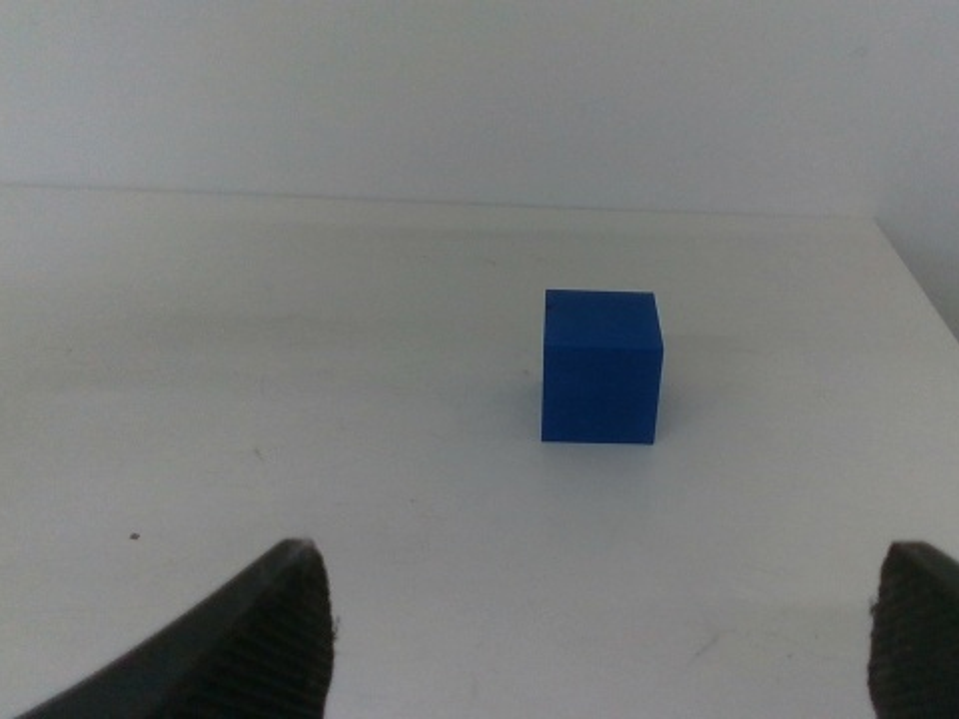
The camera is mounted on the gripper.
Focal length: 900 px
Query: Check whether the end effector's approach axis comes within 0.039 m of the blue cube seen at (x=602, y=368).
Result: No
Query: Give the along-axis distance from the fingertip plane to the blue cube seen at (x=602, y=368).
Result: 0.256 m more.
